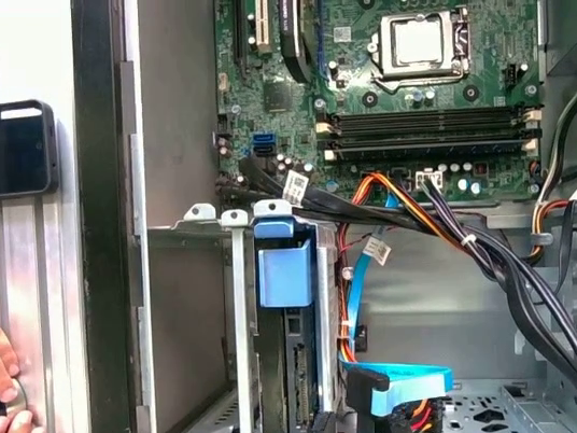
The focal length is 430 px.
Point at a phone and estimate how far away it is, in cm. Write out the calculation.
Pixel: (24, 131)
Endpoints: (25, 101), (25, 195)
Apparent span = 195 - 101 = 94 px
Real span ≈ 7.9 cm
Distance = focal length × real span / apparent span = 430 × 7.9 / 94 = 36.1 cm
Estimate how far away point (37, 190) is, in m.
0.359
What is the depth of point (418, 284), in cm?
34.5
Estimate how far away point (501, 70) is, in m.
0.315
